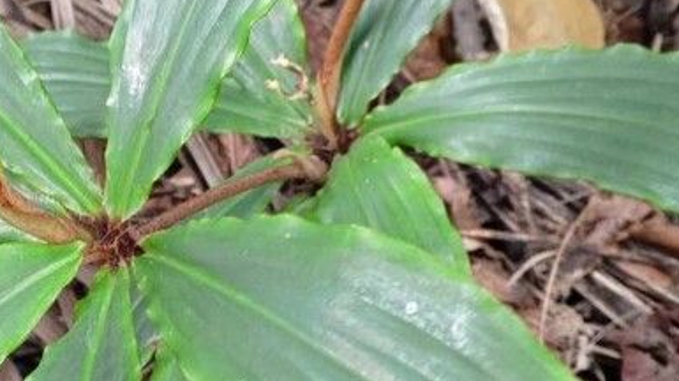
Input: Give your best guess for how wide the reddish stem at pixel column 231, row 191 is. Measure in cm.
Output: Around 0.6 centimetres
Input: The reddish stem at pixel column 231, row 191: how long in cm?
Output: Around 7.4 centimetres
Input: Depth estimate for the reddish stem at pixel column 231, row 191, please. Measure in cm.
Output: Around 59.4 centimetres
